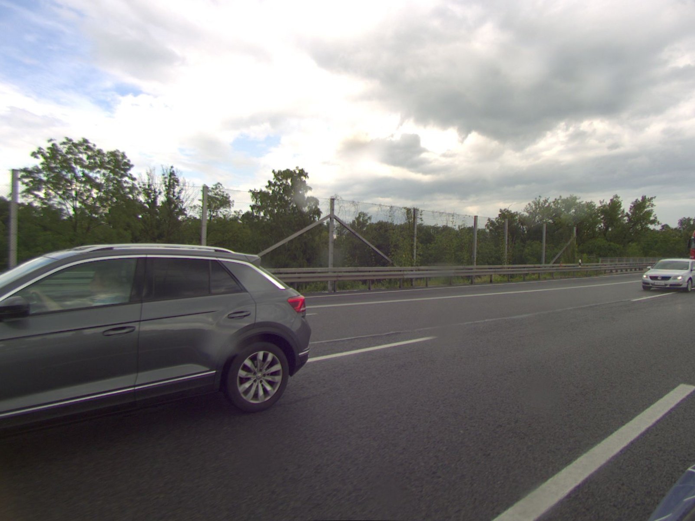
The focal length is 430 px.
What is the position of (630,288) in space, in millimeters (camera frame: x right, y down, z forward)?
(12746, 1222, 19136)

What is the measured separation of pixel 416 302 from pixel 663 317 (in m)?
6.23

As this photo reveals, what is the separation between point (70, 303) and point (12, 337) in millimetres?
718

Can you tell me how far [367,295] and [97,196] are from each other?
35.4m

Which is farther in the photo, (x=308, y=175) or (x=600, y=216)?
(x=600, y=216)

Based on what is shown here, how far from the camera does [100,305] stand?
3.17 metres

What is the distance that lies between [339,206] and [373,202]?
7.02 feet

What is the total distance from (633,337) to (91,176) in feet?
167

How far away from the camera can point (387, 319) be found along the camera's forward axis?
32.4 ft

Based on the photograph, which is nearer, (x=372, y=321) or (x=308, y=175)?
(x=372, y=321)

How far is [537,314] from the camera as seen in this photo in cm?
1067

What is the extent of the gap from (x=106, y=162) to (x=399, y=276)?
38.1m

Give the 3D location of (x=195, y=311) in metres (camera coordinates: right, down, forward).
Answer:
(-1.31, 0.42, 3.75)

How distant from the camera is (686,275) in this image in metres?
18.5

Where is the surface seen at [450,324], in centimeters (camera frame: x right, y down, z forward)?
(217, 129, 902)

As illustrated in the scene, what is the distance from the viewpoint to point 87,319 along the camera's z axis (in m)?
3.31

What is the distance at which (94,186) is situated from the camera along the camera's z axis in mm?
39891

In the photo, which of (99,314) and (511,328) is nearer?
(99,314)

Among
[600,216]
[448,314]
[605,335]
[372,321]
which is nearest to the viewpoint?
[605,335]

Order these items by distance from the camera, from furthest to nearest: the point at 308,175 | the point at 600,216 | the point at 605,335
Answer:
the point at 600,216 > the point at 308,175 > the point at 605,335

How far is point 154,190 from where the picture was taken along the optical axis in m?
66.7

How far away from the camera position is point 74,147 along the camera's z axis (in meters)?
42.8

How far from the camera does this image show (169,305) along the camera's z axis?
11.9 ft
